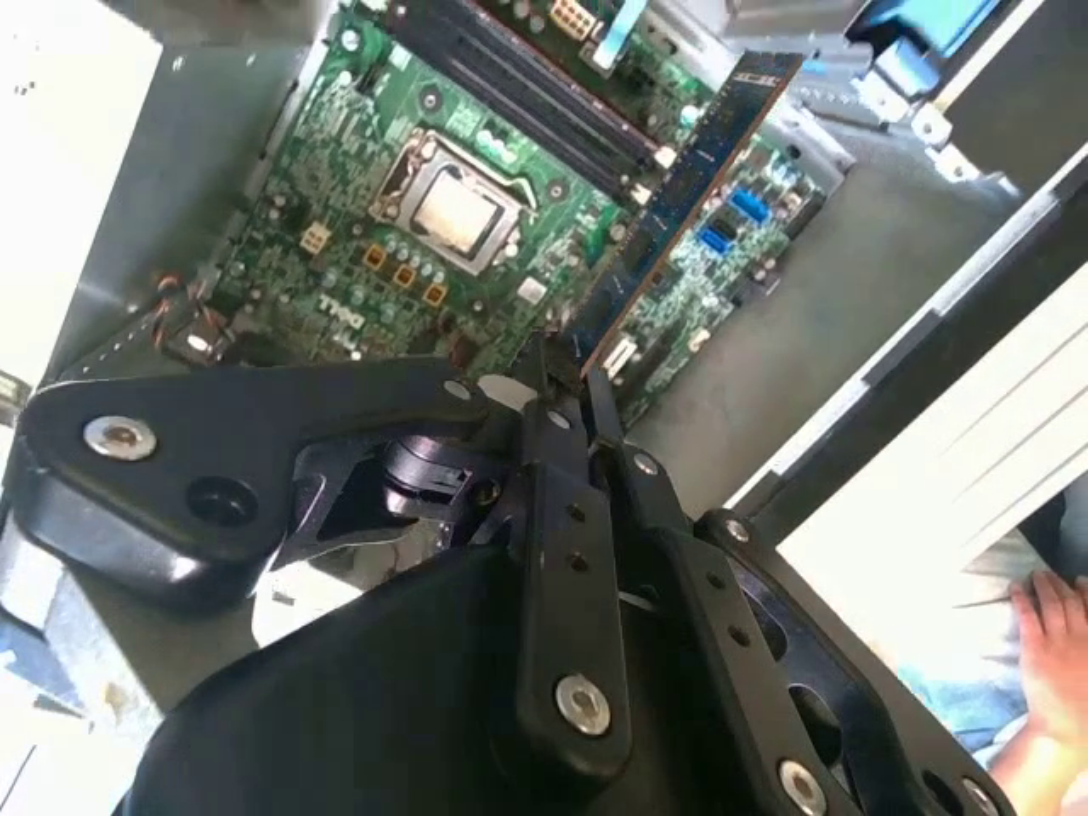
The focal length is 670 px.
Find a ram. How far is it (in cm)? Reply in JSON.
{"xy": [697, 187], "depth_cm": 14.6}
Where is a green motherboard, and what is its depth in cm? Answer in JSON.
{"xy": [323, 255], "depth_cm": 35.8}
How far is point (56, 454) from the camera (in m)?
0.063
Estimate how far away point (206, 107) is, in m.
0.240
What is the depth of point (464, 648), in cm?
7.2
